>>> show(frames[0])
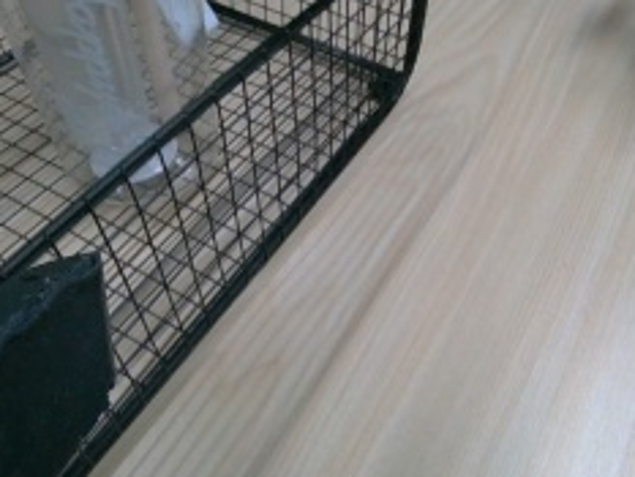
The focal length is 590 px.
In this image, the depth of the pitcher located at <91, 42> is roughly 20 centimeters.
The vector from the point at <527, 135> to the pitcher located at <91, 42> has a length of 23 centimeters.
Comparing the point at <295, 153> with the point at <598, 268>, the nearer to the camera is the point at <598, 268>.
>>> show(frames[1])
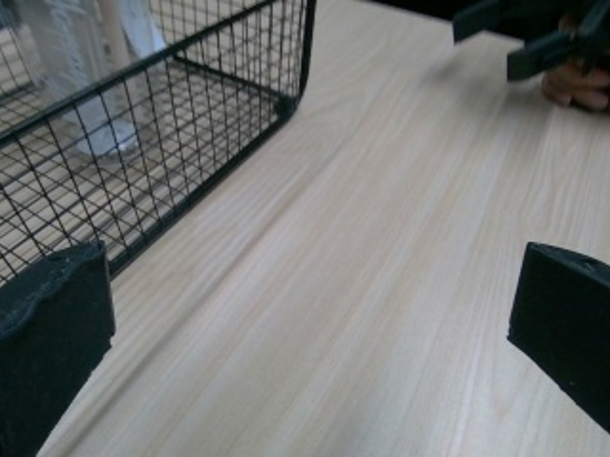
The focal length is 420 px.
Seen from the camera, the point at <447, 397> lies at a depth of 20 centimeters.
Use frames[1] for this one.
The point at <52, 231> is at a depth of 24 centimeters.
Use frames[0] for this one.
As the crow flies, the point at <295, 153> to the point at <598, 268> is 16 centimeters.
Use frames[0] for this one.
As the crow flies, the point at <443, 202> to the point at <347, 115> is 8 centimeters.
